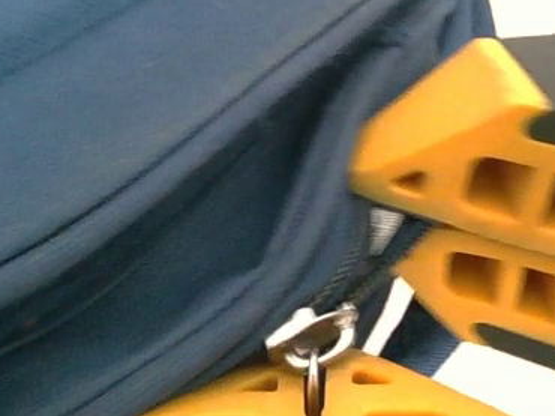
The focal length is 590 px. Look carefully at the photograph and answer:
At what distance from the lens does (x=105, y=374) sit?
3.09 inches

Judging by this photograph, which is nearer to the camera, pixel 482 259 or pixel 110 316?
pixel 110 316

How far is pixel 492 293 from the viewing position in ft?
0.345

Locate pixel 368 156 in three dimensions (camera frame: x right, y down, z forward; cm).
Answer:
(1.6, -0.9, 10.0)

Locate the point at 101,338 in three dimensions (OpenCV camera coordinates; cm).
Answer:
(-2.3, 1.7, 8.0)

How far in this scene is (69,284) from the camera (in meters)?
0.076

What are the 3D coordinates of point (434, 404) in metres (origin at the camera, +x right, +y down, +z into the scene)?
(0.019, 0.024, 0.073)

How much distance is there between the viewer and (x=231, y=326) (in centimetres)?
8.1

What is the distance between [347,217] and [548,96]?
0.036m

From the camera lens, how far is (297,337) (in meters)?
0.086

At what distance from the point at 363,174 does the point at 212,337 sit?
3.7cm

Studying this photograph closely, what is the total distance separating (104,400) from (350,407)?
0.031 meters

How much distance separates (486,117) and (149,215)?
51 mm

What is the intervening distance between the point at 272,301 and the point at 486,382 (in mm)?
264

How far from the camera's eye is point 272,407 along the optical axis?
0.245 ft

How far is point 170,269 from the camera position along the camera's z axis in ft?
0.275

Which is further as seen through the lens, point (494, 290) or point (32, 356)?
point (494, 290)

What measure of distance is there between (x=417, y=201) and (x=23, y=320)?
0.061 meters

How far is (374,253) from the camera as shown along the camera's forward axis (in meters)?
0.100

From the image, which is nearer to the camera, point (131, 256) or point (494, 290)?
point (131, 256)

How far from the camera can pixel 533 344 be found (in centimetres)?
10.5
